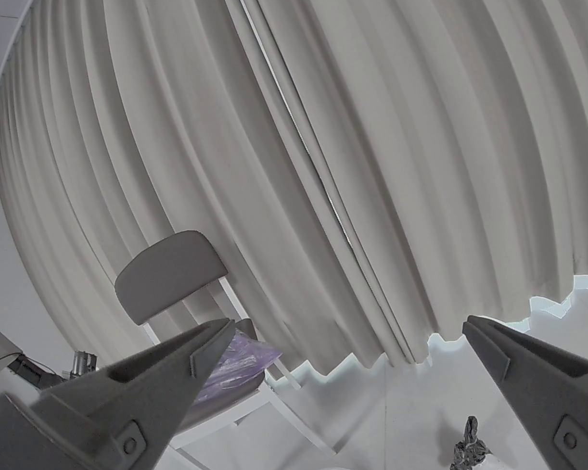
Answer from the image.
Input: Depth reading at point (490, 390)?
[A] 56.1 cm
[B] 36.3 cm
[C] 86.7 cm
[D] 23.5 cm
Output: A
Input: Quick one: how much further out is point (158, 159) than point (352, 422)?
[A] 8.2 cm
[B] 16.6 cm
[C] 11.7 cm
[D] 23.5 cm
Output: C
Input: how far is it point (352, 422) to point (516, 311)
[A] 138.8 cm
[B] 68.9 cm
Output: B
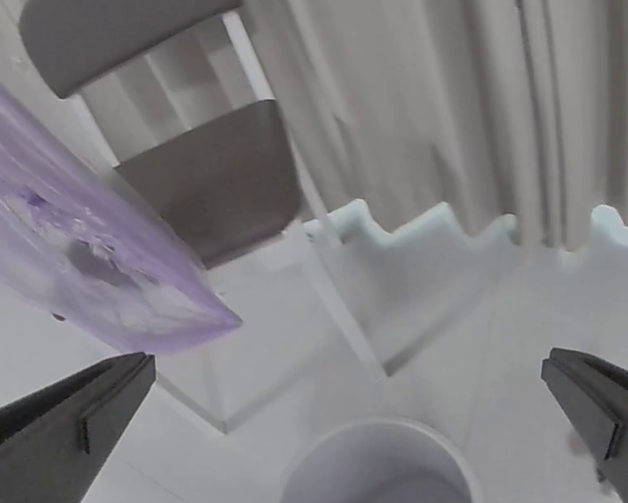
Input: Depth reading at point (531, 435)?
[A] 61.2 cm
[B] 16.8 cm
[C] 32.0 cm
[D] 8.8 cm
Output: A
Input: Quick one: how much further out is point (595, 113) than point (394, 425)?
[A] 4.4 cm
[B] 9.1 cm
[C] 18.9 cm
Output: B
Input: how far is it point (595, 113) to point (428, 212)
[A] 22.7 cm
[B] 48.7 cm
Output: B
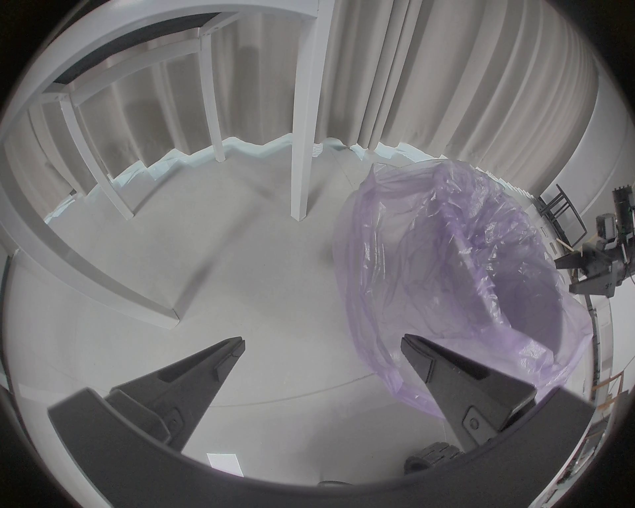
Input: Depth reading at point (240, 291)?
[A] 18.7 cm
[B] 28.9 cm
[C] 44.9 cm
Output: B
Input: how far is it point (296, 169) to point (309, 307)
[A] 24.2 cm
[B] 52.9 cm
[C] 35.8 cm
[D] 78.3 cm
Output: A
